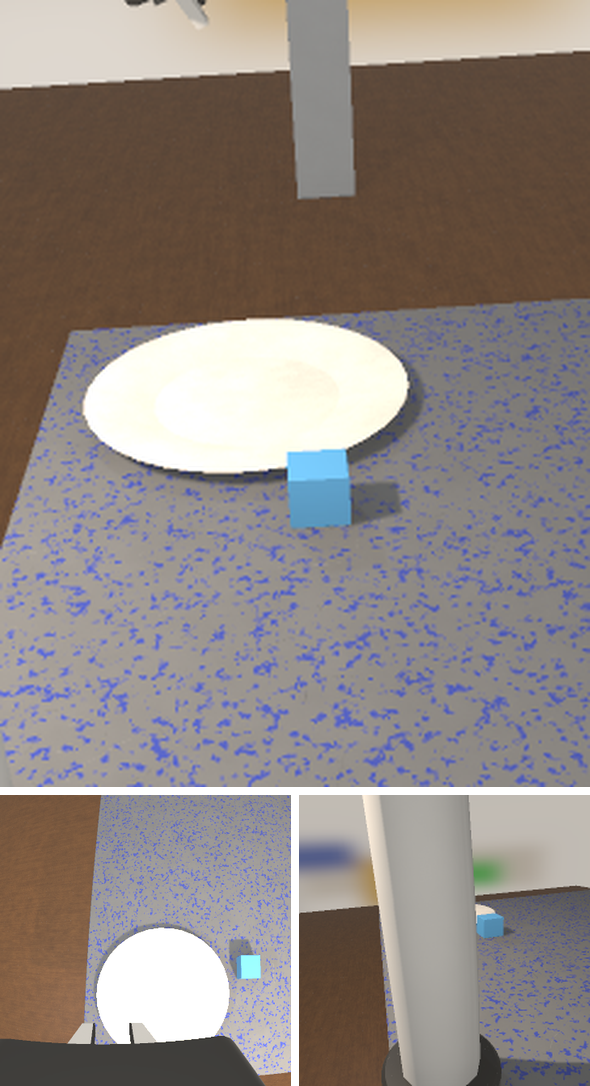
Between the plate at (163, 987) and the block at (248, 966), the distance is 16.6 centimetres.
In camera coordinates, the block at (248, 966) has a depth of 38.8 centimetres.
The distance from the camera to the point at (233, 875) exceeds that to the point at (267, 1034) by 7.0 centimetres.
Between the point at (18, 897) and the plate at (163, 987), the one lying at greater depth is the point at (18, 897).
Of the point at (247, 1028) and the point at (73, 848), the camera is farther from the point at (73, 848).
